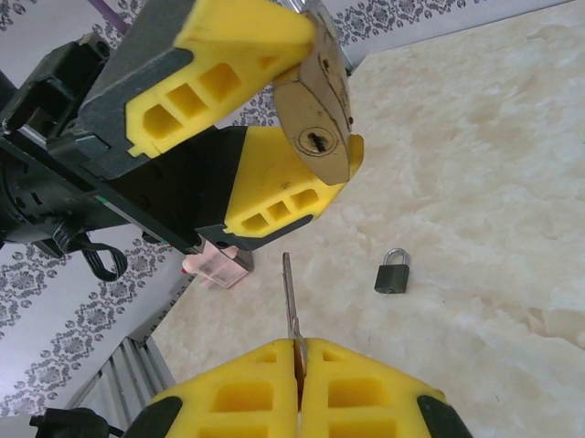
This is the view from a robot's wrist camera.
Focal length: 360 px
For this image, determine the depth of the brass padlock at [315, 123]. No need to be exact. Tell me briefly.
The brass padlock at [315, 123] sits 0.11 m from the camera.
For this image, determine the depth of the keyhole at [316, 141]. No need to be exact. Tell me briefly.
The keyhole at [316, 141] sits 0.12 m from the camera.
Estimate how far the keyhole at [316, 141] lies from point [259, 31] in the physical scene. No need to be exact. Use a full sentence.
In the real scene, point [259, 31] and the keyhole at [316, 141] are separated by 0.04 m, point to point.
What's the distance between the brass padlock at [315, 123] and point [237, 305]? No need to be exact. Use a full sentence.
As the crow flies, the brass padlock at [315, 123] to point [237, 305] is 0.44 m.
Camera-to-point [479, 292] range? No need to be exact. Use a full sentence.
From the viewpoint of this photo, point [479, 292] is 0.31 m away.
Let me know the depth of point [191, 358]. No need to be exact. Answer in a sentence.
The distance from the camera to point [191, 358] comes out to 0.51 m.
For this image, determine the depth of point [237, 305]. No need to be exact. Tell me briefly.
The depth of point [237, 305] is 0.52 m.
